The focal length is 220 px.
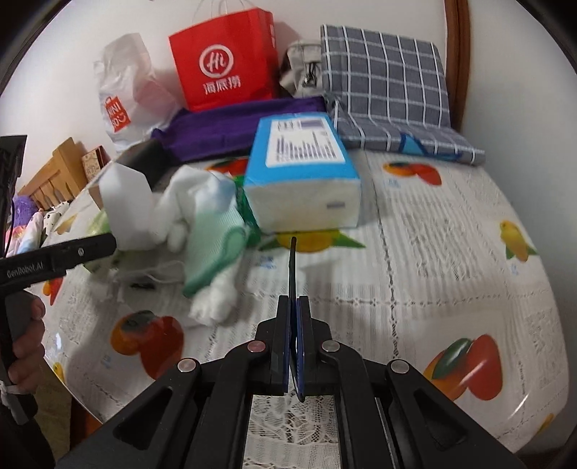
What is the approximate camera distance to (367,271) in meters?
0.17

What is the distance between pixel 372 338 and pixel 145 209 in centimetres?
20.0

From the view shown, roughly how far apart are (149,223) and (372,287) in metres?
0.18

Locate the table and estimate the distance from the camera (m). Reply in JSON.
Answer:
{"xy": [451, 253], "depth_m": 0.166}

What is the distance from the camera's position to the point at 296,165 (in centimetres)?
16.5

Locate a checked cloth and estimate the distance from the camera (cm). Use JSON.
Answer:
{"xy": [390, 90], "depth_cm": 32.2}

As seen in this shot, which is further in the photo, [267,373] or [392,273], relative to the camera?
[392,273]

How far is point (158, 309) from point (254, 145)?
0.17 meters

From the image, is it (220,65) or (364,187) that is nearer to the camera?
(364,187)

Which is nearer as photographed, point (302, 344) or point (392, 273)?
point (302, 344)

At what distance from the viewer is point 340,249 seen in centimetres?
18.1

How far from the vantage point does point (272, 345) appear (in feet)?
0.26

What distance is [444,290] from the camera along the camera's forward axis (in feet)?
0.47

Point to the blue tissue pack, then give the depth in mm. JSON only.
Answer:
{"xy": [303, 170], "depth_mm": 161}

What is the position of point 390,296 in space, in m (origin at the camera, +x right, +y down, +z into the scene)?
(0.071, 0.037, 0.148)

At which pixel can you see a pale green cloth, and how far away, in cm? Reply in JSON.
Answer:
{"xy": [213, 249], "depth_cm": 16.5}

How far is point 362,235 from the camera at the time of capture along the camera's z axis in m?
0.19

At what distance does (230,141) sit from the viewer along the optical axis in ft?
0.93

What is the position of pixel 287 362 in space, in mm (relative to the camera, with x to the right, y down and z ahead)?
(-2, 42, 72)

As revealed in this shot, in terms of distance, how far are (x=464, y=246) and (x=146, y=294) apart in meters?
0.30

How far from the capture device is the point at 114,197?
0.457ft
